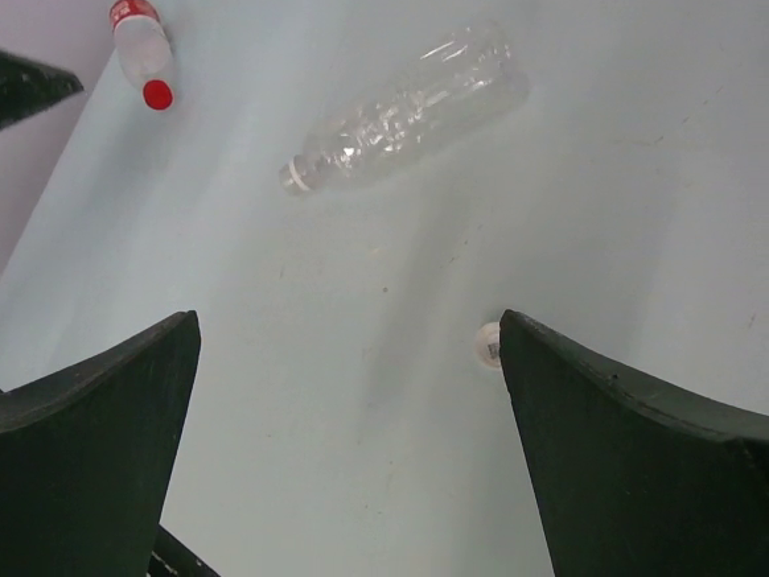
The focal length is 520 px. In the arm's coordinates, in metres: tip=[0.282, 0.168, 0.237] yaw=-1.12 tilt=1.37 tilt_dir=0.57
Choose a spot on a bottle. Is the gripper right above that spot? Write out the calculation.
Bottle: at (465, 81)
Going straight down, the gripper lands at: (524, 422)
Gap right in the image ≈ -0.006 m
Gap up in the image ≈ 0.272 m
Image right, in the arm's axes = (cos(yaw), sin(yaw)) = (cos(-1.12), sin(-1.12)) = (0.436, -0.900)
Image up, in the arm's axes = (-sin(yaw), cos(yaw)) = (0.900, 0.436)
Move = gap right * image right + gap up * image up = -0.006 * (0.436, -0.900) + 0.272 * (0.900, 0.436) = (0.242, 0.124) m
Target = tip + move = (0.282, 0.168) + (0.242, 0.124) = (0.524, 0.292) m
Distance to move = sqrt(0.242^2 + 0.124^2) = 0.272 m
Lined up (within 0.02 m)? 0.272 >= 0.02, so no
